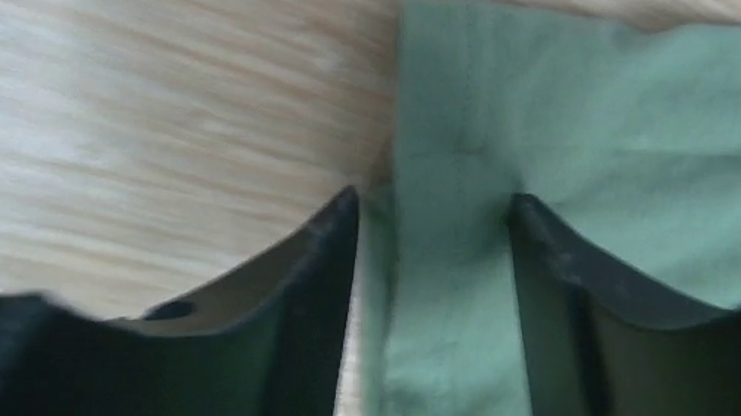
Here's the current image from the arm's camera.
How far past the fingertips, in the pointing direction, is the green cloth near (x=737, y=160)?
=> 2.2cm
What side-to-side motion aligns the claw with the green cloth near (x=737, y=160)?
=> Right by 8.9cm
